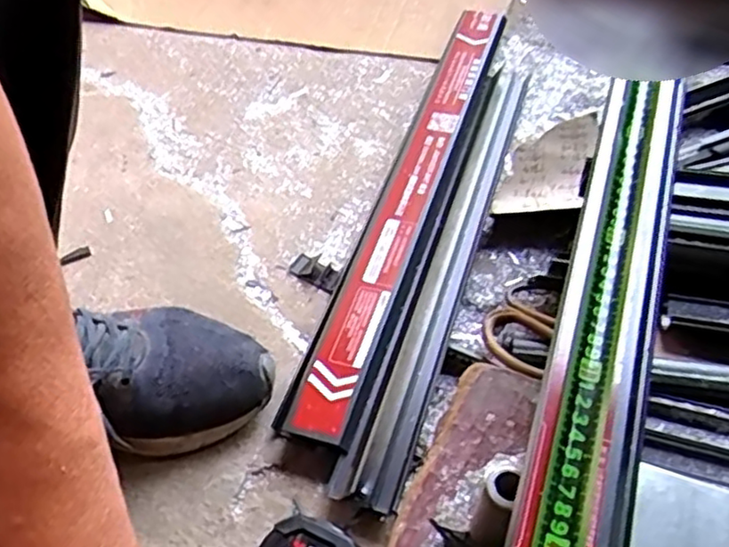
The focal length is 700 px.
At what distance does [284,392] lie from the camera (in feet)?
1.697

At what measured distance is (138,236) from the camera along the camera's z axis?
62.8 cm

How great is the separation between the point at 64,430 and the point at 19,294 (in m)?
0.049

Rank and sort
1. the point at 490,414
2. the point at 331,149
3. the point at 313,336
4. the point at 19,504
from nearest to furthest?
the point at 19,504 < the point at 490,414 < the point at 313,336 < the point at 331,149

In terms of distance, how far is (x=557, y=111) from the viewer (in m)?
0.713

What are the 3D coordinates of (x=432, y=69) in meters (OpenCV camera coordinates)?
(0.072, -0.220, 0.770)

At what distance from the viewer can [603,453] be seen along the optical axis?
349mm

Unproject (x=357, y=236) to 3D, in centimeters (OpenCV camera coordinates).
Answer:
(-0.7, -3.2, 62.0)

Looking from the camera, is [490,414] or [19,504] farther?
[490,414]

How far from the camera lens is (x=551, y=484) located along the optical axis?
1.107 ft

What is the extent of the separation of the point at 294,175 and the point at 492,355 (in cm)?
28.0

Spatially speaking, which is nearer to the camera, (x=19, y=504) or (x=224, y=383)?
(x=19, y=504)

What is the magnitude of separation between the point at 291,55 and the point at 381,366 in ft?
1.470

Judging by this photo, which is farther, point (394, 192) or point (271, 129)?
point (271, 129)

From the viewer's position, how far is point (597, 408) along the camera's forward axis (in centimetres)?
36.0

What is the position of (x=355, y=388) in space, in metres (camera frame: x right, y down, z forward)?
(-0.006, 0.081, 0.491)

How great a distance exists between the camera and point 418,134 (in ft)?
2.222

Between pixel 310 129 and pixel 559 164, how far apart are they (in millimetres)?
249

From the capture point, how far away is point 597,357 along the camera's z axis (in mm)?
381

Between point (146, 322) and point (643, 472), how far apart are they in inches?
13.40

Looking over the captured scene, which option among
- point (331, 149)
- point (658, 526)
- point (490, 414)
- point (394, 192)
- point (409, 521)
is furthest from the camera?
point (331, 149)

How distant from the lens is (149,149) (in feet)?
2.340

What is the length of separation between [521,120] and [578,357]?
37.9 cm
